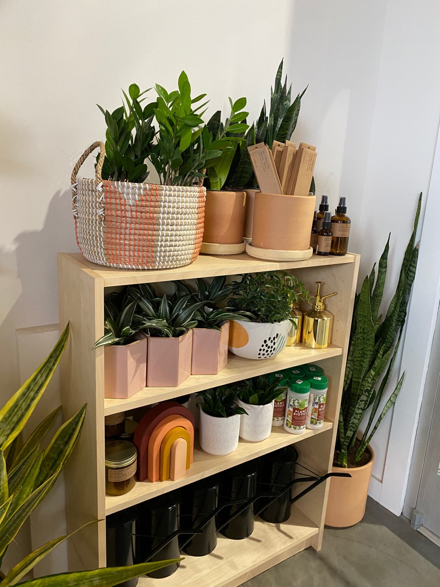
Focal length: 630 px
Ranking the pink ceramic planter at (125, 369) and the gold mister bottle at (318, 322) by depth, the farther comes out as the gold mister bottle.
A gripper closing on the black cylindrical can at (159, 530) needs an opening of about 11 cm.
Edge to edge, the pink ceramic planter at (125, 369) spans 14 cm.
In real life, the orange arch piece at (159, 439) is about 17 cm long.
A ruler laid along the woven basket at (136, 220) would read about 29 cm.
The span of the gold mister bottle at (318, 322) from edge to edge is 9 cm.
